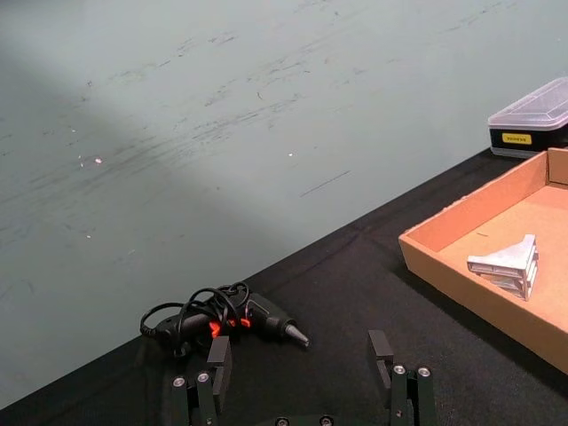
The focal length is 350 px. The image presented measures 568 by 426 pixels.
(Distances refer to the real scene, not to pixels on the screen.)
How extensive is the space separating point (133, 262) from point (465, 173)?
57.8 cm

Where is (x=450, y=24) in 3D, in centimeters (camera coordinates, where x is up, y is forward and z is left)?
(37.4, 70.7, -33.6)

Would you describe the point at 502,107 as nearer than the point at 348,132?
No

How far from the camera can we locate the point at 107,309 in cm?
66.8

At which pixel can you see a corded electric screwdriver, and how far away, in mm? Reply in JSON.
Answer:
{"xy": [239, 316], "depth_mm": 326}

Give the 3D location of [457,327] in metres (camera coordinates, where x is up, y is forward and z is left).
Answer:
(-0.090, 0.263, -0.130)

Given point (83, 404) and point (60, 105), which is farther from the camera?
point (60, 105)

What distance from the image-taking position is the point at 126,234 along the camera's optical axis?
2.088 feet

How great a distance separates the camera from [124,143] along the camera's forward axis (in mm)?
592

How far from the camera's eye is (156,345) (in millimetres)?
369

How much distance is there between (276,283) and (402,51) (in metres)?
0.553

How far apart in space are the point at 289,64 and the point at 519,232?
0.471 metres

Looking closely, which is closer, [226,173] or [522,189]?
[522,189]

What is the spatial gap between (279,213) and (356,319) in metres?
0.425

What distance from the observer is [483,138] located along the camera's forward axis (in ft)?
2.704

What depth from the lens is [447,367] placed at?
237 millimetres

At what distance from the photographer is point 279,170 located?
0.690 m

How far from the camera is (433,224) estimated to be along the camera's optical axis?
33.3 centimetres
